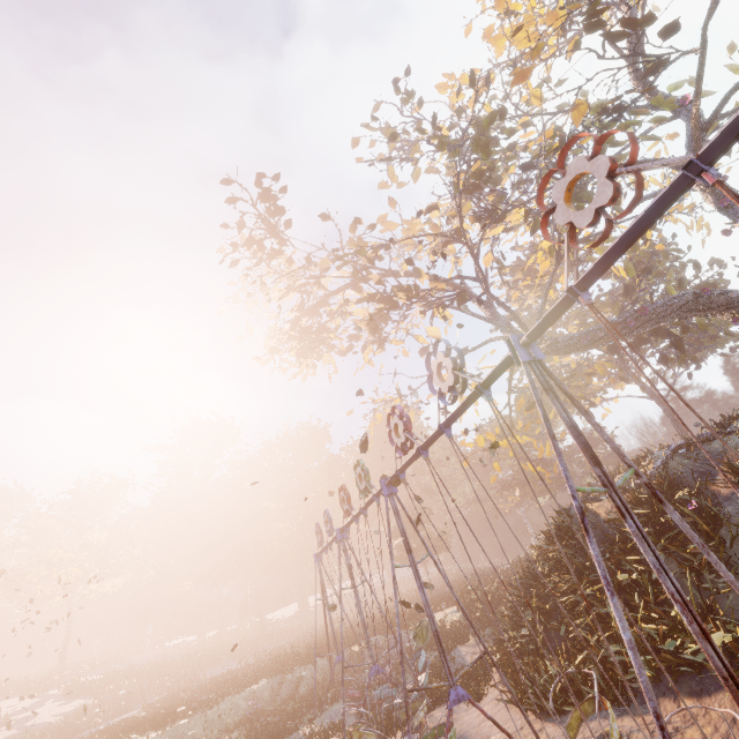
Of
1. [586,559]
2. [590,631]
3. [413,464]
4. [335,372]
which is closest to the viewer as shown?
[590,631]

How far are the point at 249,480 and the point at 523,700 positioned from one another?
67.5m

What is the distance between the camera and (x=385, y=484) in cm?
964

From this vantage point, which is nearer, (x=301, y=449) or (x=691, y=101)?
(x=691, y=101)

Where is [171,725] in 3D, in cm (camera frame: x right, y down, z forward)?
(-998, 1796, 1862)

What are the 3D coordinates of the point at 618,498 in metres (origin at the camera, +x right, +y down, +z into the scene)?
(2.68, 1.39, 3.98)

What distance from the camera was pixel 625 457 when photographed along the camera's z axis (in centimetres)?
432

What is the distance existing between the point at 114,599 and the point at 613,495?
99258mm

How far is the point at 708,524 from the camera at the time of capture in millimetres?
9992

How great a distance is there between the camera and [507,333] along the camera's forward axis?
20422mm

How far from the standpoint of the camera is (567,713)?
9094 mm

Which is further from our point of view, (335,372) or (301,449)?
(301,449)

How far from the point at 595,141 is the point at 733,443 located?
13170 millimetres

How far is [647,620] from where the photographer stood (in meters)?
9.13

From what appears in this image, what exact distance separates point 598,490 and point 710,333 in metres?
42.4

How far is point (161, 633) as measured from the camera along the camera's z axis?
7881cm

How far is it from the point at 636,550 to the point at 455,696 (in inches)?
254

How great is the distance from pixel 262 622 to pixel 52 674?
89.6 feet

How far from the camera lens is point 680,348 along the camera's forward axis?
17953 millimetres

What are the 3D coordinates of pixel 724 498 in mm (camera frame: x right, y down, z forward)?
(10360, 3757, 10781)

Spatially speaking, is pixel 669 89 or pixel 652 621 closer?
pixel 652 621

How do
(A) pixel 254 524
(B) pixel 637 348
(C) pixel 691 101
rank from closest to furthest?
(C) pixel 691 101, (B) pixel 637 348, (A) pixel 254 524

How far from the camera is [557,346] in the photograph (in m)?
17.2
